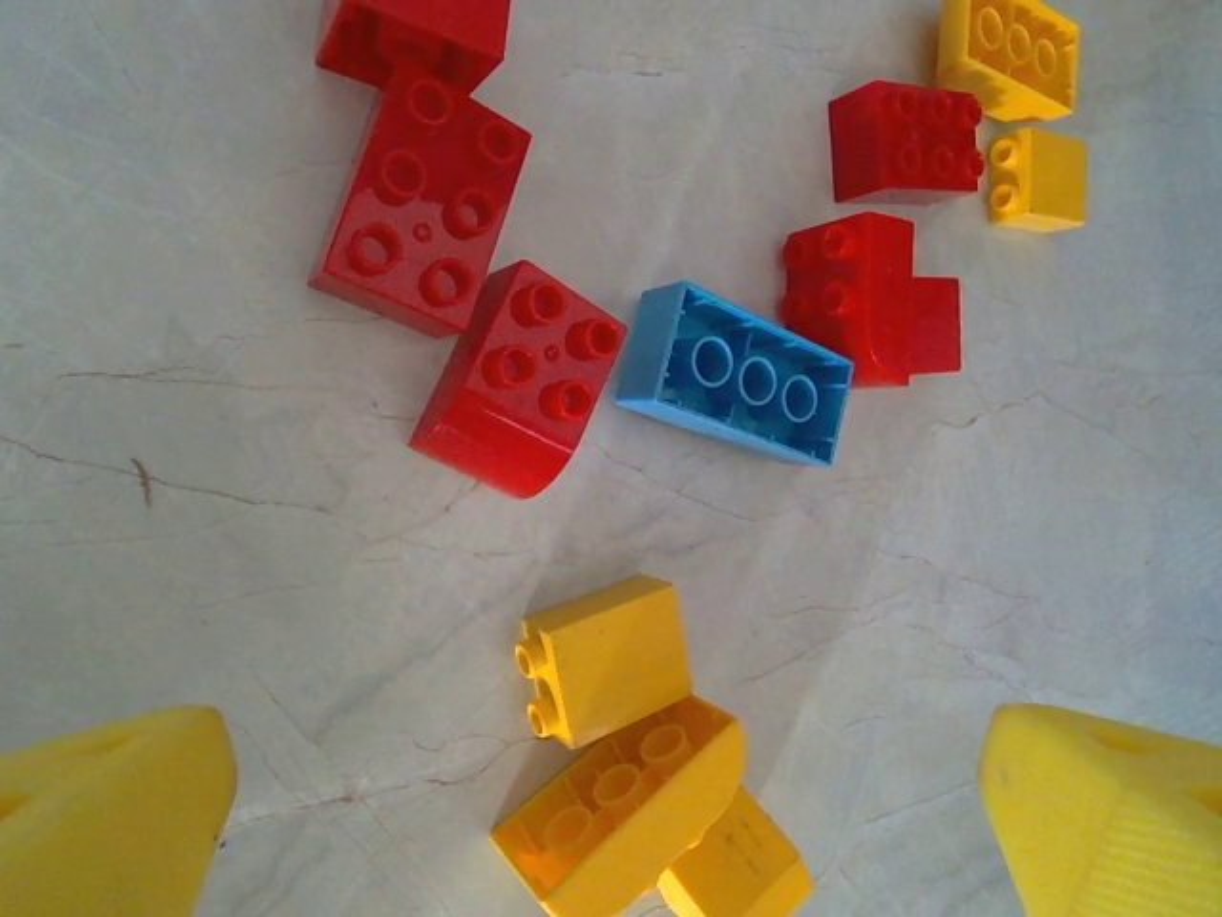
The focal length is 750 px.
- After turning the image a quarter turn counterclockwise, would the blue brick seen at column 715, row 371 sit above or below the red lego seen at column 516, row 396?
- above
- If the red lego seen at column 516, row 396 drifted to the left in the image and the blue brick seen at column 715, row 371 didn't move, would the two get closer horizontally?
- no
